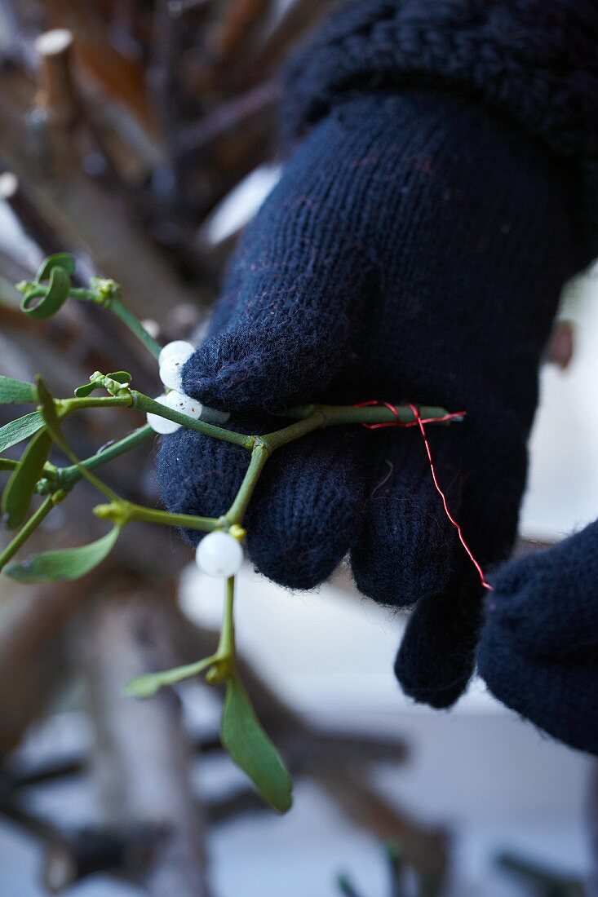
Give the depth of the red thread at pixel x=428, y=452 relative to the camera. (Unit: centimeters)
27.3 cm.
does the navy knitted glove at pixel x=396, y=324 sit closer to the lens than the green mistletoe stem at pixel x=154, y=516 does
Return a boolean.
False
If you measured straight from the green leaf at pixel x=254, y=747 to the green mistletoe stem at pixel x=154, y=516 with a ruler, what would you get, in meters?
0.050 m.
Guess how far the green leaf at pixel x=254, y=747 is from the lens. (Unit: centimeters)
23.9 cm.
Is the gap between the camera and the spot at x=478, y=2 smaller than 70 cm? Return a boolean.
True
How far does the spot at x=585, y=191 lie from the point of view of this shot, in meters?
0.344 m.
